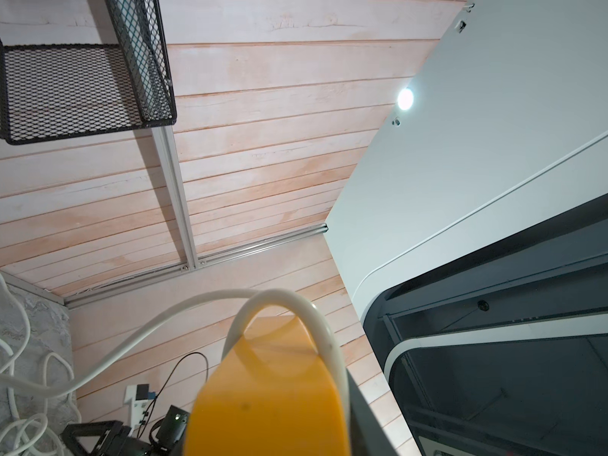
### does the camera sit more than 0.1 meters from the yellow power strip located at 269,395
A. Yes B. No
B. No

